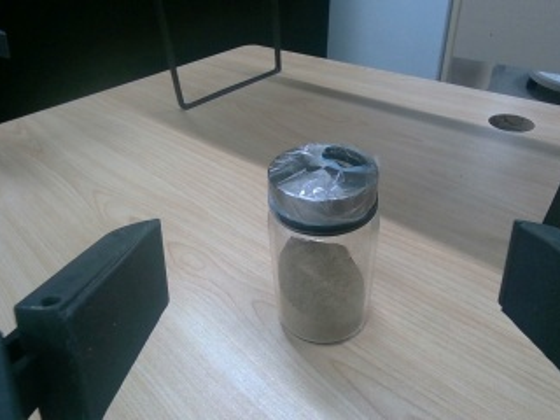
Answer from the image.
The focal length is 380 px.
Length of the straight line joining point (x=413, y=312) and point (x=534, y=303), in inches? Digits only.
7.3
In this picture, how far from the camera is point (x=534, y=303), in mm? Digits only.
86
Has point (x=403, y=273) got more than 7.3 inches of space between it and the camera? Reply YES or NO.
YES
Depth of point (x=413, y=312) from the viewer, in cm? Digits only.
26.1
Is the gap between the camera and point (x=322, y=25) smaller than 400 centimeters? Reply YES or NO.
YES
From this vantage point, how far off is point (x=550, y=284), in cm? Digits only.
8.1
